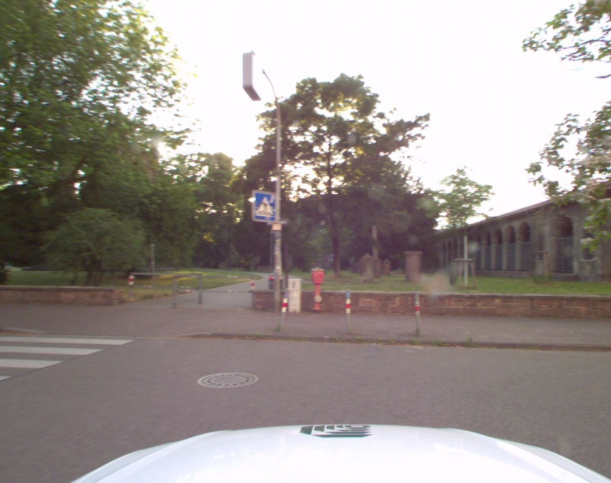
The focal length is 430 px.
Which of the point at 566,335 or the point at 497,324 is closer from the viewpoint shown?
the point at 566,335

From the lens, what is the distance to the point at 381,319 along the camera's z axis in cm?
1108

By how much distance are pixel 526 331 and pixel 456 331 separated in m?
1.64

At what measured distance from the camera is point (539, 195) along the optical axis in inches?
436

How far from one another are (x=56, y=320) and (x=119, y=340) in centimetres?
339

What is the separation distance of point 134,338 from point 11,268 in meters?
11.2

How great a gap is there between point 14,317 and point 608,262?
28.5 meters

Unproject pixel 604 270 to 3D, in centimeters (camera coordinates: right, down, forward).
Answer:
(1766, 171, 2420)

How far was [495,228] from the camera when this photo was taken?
42.2 metres

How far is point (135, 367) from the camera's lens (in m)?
6.53

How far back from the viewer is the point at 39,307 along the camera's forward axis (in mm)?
13498

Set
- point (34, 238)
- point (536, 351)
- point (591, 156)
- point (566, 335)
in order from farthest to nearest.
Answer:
point (34, 238) > point (591, 156) > point (566, 335) > point (536, 351)

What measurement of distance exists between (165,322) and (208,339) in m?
2.52

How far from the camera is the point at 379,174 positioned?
92.8 ft

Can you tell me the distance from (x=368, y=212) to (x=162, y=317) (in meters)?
17.9

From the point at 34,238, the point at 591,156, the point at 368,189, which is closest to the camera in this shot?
the point at 591,156

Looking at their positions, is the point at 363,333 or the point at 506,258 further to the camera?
the point at 506,258

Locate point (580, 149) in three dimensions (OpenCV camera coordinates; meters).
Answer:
(6.57, -2.15, 9.96)

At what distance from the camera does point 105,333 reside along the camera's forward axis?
10161 mm

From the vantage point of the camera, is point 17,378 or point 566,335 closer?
point 17,378

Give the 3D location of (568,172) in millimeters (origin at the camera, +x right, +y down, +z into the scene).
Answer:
(6589, -1700, 10427)

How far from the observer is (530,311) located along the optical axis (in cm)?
1134

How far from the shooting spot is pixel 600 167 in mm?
8841
